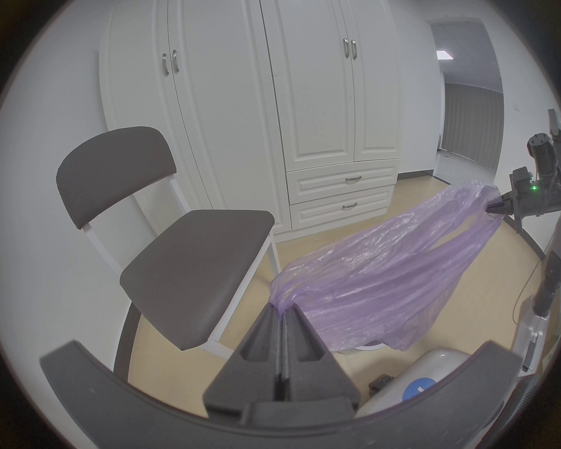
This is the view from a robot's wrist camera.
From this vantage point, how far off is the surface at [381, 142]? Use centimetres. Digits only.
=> 71.6
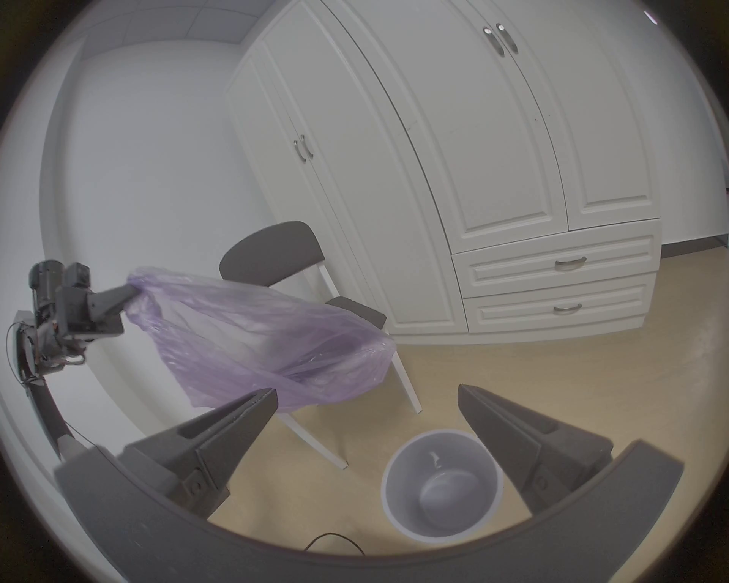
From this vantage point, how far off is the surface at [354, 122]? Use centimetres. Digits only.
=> 55.2
